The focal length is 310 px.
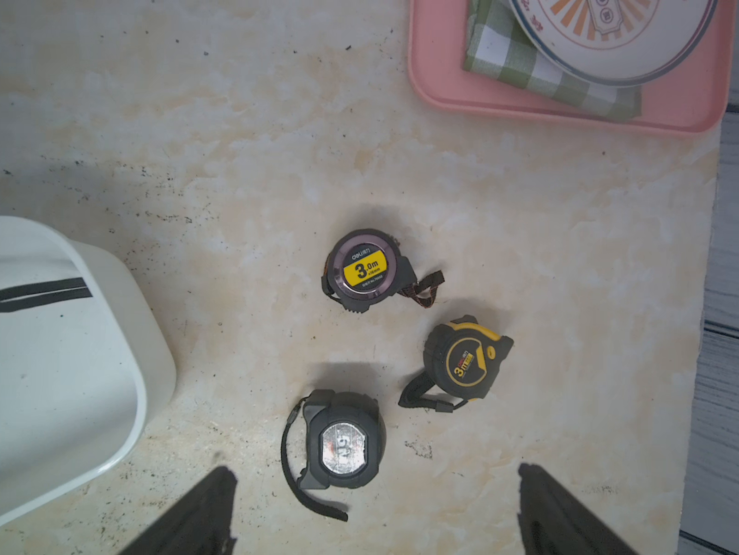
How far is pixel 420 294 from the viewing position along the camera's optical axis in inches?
11.04

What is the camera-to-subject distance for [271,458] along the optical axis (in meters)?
0.274

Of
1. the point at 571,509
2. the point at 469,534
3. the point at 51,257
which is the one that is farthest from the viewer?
the point at 469,534

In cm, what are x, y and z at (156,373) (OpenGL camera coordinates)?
(-15.0, -6.4, -22.2)

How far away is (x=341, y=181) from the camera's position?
0.911 ft

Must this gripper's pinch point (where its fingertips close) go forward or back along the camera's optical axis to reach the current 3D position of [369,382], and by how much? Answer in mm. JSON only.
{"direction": "forward", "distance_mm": 188}

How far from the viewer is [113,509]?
264mm

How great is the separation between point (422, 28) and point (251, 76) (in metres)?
0.151

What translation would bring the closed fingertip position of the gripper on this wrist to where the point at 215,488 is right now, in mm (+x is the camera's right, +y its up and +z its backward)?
(-45, 3, 10)

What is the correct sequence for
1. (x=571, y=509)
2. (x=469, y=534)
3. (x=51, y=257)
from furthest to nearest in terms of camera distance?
(x=469, y=534)
(x=51, y=257)
(x=571, y=509)

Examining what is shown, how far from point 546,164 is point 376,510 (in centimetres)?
34.1

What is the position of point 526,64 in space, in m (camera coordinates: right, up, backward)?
(0.131, 0.163, -0.263)

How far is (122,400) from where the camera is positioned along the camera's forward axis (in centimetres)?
26.3

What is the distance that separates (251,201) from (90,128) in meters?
0.132

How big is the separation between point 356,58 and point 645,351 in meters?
0.379

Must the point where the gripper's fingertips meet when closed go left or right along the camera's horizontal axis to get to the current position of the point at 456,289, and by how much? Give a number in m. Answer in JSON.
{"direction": "right", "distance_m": 0.078}

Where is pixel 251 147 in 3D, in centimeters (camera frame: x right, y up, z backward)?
(-9.9, 10.1, -27.2)

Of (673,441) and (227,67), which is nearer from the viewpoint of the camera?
(227,67)

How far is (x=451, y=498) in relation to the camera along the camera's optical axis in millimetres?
286

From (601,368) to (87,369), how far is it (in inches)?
18.33

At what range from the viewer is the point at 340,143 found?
10.92 inches

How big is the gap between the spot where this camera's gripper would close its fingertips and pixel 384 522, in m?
0.248

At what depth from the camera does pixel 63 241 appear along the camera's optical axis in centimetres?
19.8

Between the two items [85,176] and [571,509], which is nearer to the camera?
[571,509]

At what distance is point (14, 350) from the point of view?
0.257 m

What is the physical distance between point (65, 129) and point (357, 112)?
23.3 centimetres

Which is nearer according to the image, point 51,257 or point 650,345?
point 51,257
